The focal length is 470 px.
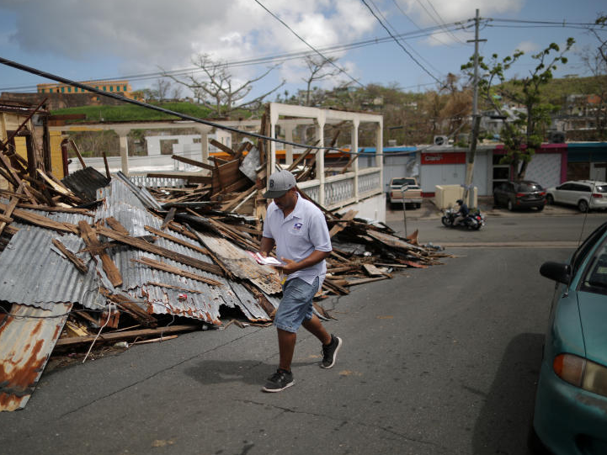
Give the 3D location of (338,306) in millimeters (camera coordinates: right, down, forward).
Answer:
(557, 1309, 7976)

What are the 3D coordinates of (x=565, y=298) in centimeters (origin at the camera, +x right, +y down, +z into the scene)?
(208, 57, 399)

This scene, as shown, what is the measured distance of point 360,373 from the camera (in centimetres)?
488

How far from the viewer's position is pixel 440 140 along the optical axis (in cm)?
3113

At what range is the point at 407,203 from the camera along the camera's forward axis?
105ft

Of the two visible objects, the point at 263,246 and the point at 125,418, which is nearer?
the point at 125,418

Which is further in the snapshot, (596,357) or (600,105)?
(600,105)

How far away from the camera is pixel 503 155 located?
118 feet

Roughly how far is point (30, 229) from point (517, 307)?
24.3ft

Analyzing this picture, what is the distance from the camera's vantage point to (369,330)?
21.3 feet

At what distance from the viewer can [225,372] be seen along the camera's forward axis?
4849 mm

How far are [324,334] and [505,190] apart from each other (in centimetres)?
2943

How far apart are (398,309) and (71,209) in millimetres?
5432

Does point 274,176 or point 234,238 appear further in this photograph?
point 234,238

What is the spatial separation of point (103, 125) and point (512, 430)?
19246mm

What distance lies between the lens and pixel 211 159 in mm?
11539

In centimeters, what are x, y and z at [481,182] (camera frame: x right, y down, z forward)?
(1354, -344, 3745)

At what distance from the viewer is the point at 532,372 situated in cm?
498

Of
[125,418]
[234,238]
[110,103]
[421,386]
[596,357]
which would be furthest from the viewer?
[110,103]

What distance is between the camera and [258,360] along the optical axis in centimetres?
521

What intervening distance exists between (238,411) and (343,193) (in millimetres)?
13840

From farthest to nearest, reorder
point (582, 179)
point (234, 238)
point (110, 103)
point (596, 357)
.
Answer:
point (110, 103)
point (582, 179)
point (234, 238)
point (596, 357)

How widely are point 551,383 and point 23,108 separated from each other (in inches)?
646
